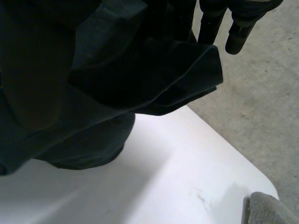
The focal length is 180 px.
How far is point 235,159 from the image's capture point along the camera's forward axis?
1.943 feet

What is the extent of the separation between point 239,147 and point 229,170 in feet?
0.654

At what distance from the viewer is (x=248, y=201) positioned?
0.443 metres

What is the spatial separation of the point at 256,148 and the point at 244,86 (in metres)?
0.224

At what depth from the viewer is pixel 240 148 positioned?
2.199ft

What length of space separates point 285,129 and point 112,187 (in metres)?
0.601

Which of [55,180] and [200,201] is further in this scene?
[200,201]

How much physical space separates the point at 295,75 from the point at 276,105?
4.04 inches

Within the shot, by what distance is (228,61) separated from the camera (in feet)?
2.061

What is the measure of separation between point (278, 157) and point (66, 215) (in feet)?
2.226

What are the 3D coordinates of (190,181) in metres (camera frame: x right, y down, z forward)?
(0.086, 0.144, 0.372)

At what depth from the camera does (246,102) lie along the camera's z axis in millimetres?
630

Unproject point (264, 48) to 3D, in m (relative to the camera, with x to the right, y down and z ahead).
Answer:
(0.368, -0.196, 0.574)

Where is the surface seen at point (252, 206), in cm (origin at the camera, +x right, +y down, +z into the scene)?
(22.2, 20.4, 38.7)

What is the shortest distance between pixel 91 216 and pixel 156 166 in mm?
154

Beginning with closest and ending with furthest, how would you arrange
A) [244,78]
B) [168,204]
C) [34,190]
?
[34,190] → [168,204] → [244,78]

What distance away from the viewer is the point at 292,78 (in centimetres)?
55.8

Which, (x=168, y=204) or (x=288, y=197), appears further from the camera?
(x=288, y=197)

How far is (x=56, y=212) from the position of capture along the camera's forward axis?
7.91 inches

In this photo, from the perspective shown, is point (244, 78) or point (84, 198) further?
point (244, 78)

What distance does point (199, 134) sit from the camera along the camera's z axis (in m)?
0.580

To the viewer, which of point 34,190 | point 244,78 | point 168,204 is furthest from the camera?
point 244,78

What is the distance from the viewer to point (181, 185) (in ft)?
1.136
